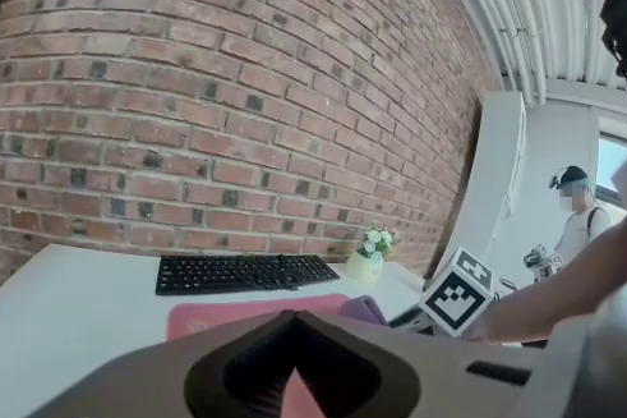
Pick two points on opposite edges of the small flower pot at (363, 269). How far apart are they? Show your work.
Actual span ~ 11.1 cm
Edges: (346, 264), (380, 273)
Span in pixels = sqrt((380 - 346)**2 + (273 - 264)**2) = 35 px
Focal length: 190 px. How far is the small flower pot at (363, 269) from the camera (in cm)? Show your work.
Distance from the camera = focal length * actual span / span in pixels = 190 * 11.1 / 35 = 60.3 cm
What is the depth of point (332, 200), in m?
0.604
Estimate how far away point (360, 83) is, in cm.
50.9
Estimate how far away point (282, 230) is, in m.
0.557
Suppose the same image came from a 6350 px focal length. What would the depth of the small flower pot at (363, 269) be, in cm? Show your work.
Distance from the camera = focal length * actual span / span in pixels = 6350 * 11.1 / 35 = 2013.9 cm
